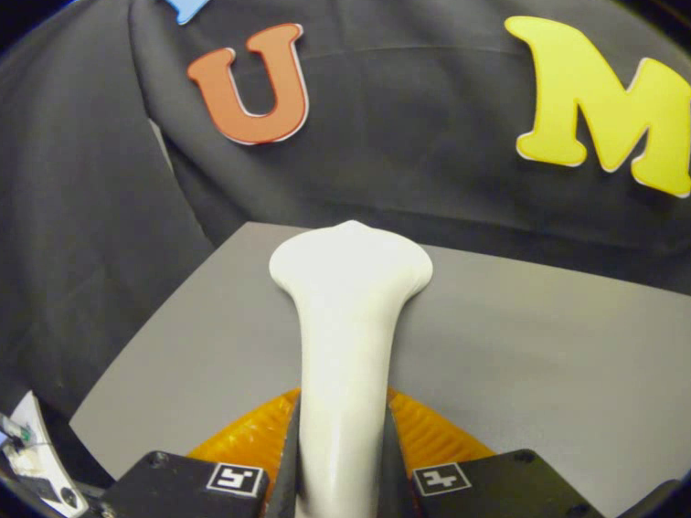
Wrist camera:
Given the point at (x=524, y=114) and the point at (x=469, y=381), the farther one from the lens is the point at (x=524, y=114).
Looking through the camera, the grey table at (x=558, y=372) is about 13 centimeters away.
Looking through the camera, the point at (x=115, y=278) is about 59 centimeters away.
